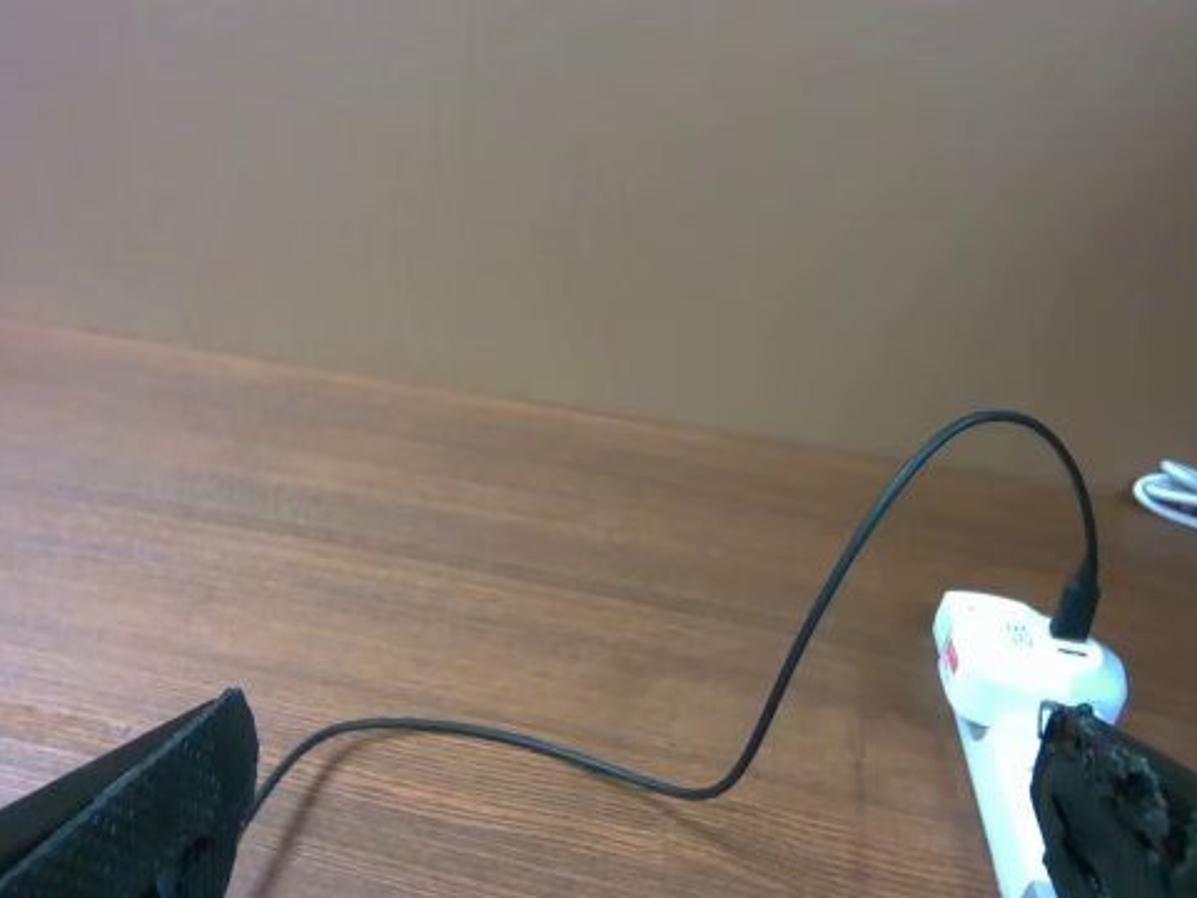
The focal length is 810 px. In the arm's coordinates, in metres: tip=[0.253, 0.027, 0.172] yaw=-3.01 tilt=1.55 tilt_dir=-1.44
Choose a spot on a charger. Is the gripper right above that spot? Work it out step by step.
Charger: at (1021, 654)
Where the gripper would land: below the picture
Error right in the picture ≈ 0.166 m
Error up in the picture ≈ 0.190 m
Picture right, in the arm's axes = (cos(yaw), sin(yaw)) = (cos(-3.01), sin(-3.01)) = (-0.991, -0.131)
Picture up, in the arm's axes = (-sin(yaw), cos(yaw)) = (0.131, -0.991)
Move = error right × picture right + error up × picture up = 0.166 × (-0.991, -0.131) + 0.190 × (0.131, -0.991) = (-0.140, -0.210) m
Goal = tip + move = (0.253, 0.027) + (-0.140, -0.210) = (0.113, -0.183) m
Length of the move = √((-0.140)² + (-0.210)²) = 0.252 m
Lined up (within 0.02 m)? 0.252 ≥ 0.02, so no
